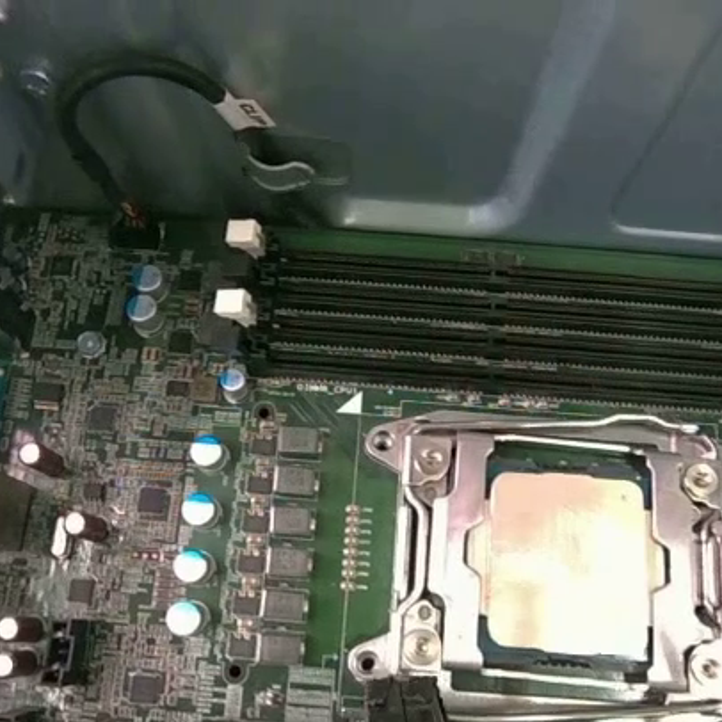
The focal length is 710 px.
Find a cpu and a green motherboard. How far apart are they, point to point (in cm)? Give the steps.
Cpu: pixel (575, 550), depth: about 17.2 cm
Green motherboard: pixel (57, 463), depth: about 18.2 cm
Offset across the image: about 13.2 cm
Depth offset = 18.2 - 17.2 = 1.0 cm
Straight-line distance = sqrt(offset across the image^2 + depth offset^2) = sqrt(13.2^2 + 1.0^2) = 13.2 cm
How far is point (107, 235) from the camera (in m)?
0.202
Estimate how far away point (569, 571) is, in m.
0.171
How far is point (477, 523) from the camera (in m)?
0.175
